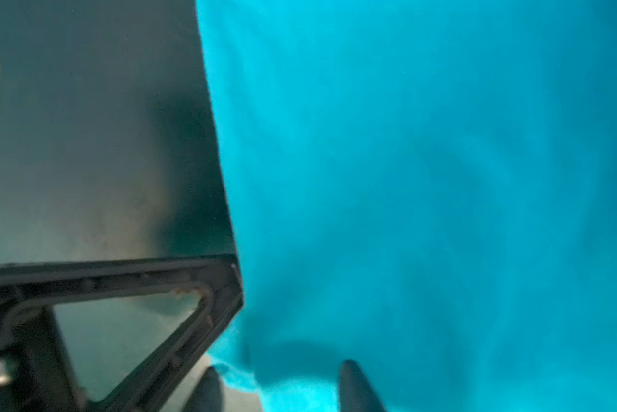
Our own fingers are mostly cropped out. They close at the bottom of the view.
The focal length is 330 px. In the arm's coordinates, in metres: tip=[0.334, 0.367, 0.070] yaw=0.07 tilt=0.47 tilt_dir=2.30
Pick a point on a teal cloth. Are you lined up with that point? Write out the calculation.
Teal cloth: pixel (477, 92)
Where the gripper would land: (282, 358)
Offset right in the picture ~ 0.059 m
Offset up in the picture ~ 0.081 m
Picture right, in the arm's axes = (cos(yaw), sin(yaw)) = (cos(0.07), sin(0.07)) = (0.998, 0.070)
Picture up, in the arm's axes = (-sin(yaw), cos(yaw)) = (-0.070, 0.998)
Move = offset right * picture right + offset up * picture up = 0.059 * (0.998, 0.070) + 0.081 * (-0.070, 0.998) = (0.053, 0.085) m
New position = tip + move = (0.334, 0.367) + (0.053, 0.085) = (0.387, 0.452) m
Length of the move = sqrt(0.053**2 + 0.085**2) = 0.100 m
Lined up (within 0.02 m)? 0.100 >= 0.02, so no
